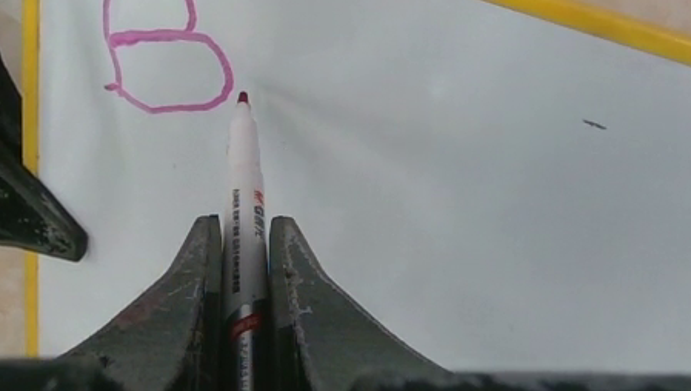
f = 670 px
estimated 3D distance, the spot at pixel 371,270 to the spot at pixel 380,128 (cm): 5.2
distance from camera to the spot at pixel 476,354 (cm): 22.9
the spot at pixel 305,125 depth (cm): 20.2
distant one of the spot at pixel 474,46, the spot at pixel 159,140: spot at pixel 159,140
